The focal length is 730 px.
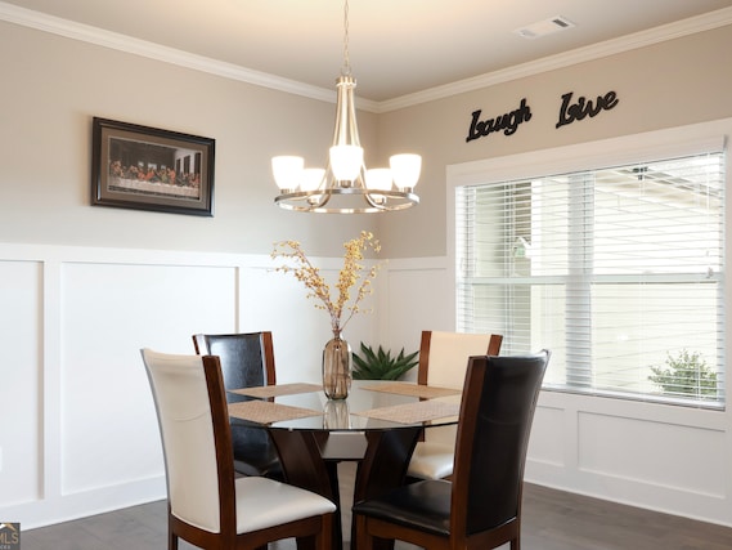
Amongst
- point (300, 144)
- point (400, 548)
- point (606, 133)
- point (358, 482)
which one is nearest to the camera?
point (358, 482)

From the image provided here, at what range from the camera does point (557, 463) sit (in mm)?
4315

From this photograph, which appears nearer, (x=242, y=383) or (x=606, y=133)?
(x=242, y=383)

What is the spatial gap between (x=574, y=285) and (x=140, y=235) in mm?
2519

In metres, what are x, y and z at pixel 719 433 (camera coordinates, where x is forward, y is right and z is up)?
(3.68, 1.77, -0.79)

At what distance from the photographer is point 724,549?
3.29m

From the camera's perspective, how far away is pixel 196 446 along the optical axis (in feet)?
7.41

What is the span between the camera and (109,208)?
12.8 ft

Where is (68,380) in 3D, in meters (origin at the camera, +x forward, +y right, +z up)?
(3.72, -1.54, -0.55)

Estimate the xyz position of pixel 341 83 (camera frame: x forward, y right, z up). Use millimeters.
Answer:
(2872, -97, 759)

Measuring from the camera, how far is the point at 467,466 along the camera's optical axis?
7.26ft

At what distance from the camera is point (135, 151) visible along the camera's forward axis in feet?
13.0

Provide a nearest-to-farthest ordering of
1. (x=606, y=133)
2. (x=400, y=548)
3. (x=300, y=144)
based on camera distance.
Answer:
(x=400, y=548) < (x=606, y=133) < (x=300, y=144)

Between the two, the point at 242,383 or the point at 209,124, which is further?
the point at 209,124

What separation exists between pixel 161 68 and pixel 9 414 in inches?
80.1

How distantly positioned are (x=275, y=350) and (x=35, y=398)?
154 cm

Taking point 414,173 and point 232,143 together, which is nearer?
point 414,173

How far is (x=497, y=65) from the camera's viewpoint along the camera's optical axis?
4.45m

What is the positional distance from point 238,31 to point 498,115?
1.73 meters

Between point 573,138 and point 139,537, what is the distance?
318 cm

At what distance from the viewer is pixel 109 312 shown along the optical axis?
3880 millimetres

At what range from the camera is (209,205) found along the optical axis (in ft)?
14.1

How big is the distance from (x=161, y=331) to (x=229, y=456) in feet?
6.71
